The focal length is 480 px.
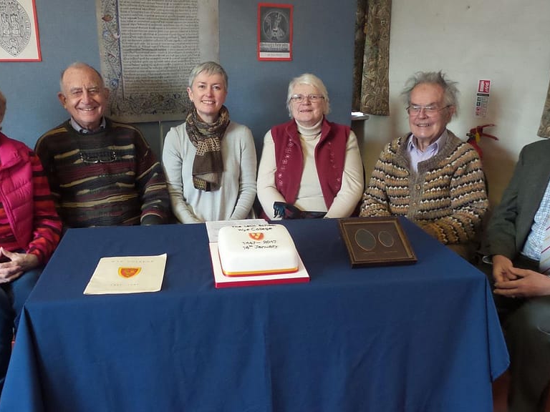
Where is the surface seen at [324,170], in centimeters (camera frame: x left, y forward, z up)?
(-24, 238, 17)

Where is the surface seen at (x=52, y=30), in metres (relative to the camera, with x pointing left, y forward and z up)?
(1.01, 2.19, 0.80)

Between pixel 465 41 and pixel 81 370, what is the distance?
286 cm

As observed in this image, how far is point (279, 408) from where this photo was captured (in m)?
1.30

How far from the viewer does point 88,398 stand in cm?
121

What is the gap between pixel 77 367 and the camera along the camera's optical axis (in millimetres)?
1179

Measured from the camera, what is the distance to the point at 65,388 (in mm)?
1185

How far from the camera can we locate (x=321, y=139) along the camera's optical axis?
93.6 inches

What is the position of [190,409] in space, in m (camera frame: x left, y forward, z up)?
(0.22, 1.26, -0.53)

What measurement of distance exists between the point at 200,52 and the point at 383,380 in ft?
6.11

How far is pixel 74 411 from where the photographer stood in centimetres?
121

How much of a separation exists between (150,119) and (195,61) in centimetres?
38

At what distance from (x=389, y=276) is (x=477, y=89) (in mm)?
2123

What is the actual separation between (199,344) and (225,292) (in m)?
0.15

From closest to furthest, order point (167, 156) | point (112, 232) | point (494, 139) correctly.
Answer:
point (112, 232)
point (167, 156)
point (494, 139)

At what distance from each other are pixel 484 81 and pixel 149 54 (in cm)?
195

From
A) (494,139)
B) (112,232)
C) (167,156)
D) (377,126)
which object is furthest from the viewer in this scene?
(377,126)

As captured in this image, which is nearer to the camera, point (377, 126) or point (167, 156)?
point (167, 156)

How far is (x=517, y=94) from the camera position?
270 cm

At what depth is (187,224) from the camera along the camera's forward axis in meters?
1.65

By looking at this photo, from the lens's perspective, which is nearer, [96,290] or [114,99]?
[96,290]

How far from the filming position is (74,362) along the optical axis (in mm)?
1174

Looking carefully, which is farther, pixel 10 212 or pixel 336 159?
pixel 336 159
